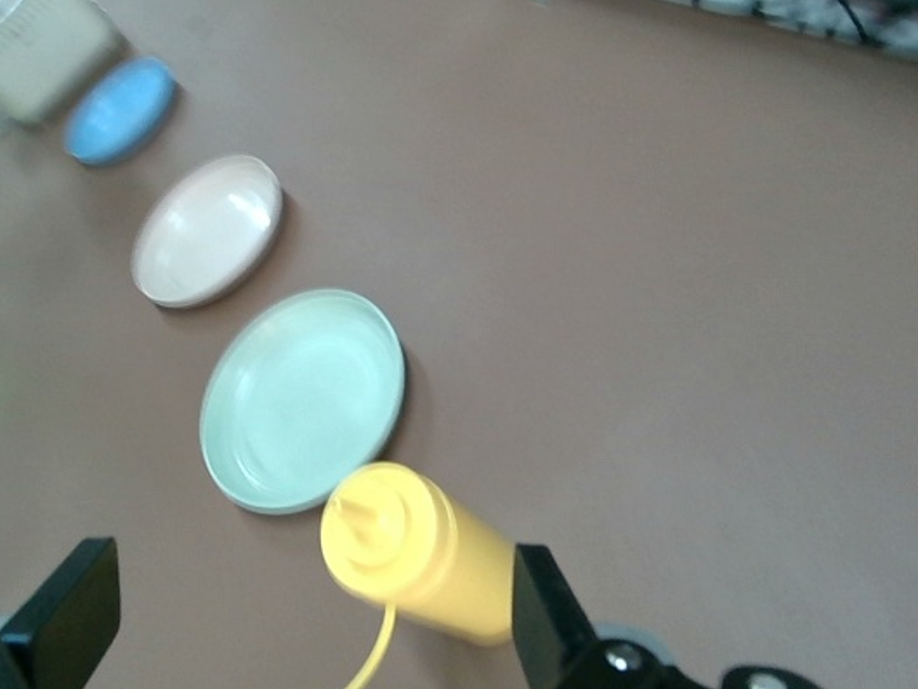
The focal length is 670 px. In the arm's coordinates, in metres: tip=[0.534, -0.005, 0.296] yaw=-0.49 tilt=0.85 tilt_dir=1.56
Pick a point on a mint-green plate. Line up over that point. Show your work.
Mint-green plate: at (306, 389)
Where the gripper would land: (594, 680)
Error right in the image ≈ -0.198 m
Error up in the image ≈ 0.239 m
Image right, in the arm's axes = (cos(yaw), sin(yaw)) = (cos(-0.49), sin(-0.49)) = (0.882, -0.471)
Image up, in the arm's axes = (-sin(yaw), cos(yaw)) = (0.471, 0.882)
Move = error right * image right + error up * image up = -0.198 * (0.882, -0.471) + 0.239 * (0.471, 0.882) = (-0.062, 0.304) m
New position = tip + move = (0.534, -0.005) + (-0.062, 0.304) = (0.472, 0.299) m
Length of the move = sqrt((-0.062)^2 + 0.304^2) = 0.310 m
Lined up before moving (within 0.02 m)? 0.310 >= 0.02, so no
